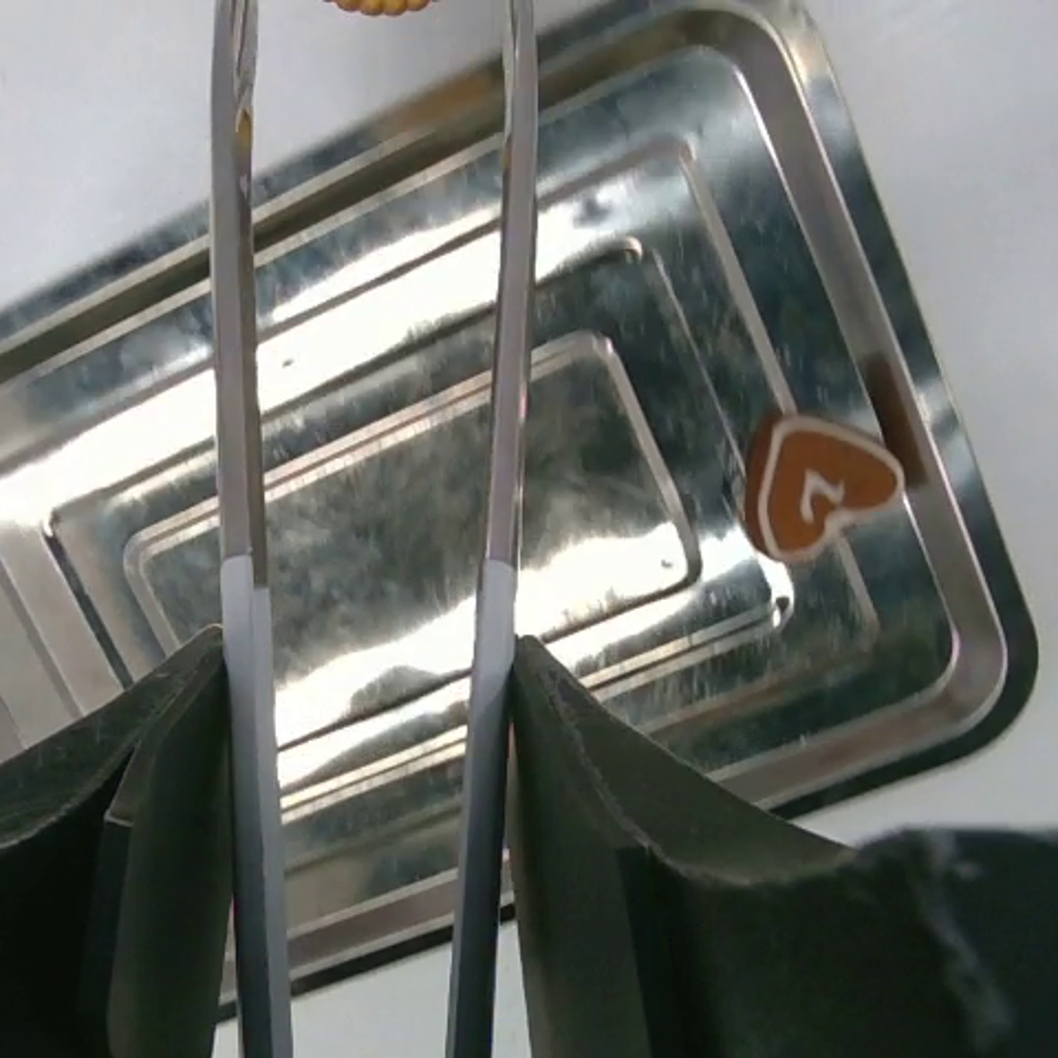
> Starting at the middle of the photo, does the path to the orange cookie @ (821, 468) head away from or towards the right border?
towards
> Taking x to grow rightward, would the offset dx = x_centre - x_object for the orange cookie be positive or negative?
negative
